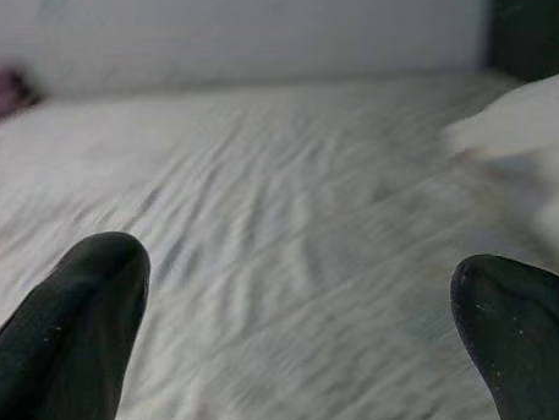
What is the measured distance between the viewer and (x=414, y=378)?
328mm

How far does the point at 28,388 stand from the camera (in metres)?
0.056

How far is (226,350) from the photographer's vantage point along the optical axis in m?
0.366

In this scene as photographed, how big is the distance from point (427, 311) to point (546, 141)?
0.662 feet

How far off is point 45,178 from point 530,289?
2.731 ft

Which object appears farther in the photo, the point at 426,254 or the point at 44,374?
the point at 426,254

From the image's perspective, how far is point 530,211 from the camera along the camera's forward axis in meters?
0.456

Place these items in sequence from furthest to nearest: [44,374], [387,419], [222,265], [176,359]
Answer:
1. [222,265]
2. [176,359]
3. [387,419]
4. [44,374]

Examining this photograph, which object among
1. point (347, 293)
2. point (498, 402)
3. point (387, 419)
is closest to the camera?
point (498, 402)

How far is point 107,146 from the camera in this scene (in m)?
0.941

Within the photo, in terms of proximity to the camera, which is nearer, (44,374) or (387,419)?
(44,374)

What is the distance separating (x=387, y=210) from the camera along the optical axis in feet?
1.957

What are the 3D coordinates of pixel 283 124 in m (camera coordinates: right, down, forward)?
(0.005, -0.168, 0.988)

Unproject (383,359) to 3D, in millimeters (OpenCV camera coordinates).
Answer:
(74, 107, 348)

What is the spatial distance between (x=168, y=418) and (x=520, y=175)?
0.388 metres

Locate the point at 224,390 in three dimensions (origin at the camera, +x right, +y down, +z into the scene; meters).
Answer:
(-0.038, 0.122, 0.328)

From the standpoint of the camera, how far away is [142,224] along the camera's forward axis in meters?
0.598

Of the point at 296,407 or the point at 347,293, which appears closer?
the point at 296,407

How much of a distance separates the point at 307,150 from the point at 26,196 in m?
0.440

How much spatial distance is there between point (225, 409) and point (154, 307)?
146 millimetres

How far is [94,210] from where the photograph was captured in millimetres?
656

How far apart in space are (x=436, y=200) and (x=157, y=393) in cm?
42.2

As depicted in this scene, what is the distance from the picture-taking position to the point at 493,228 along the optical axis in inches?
21.29
